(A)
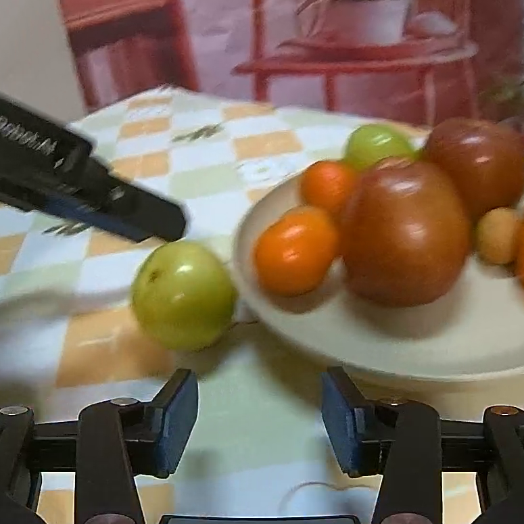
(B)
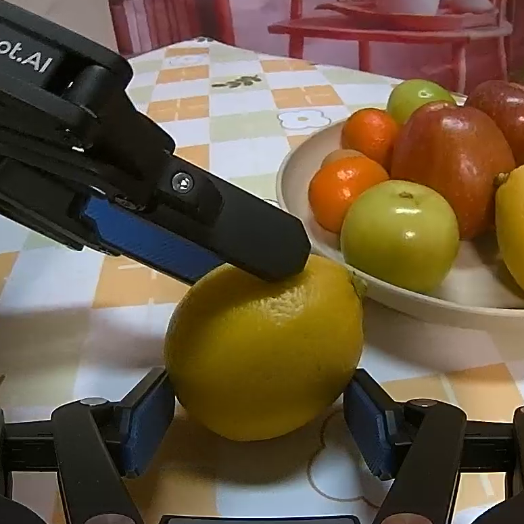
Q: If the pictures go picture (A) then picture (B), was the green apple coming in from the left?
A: Yes
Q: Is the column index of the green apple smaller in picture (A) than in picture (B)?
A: Yes
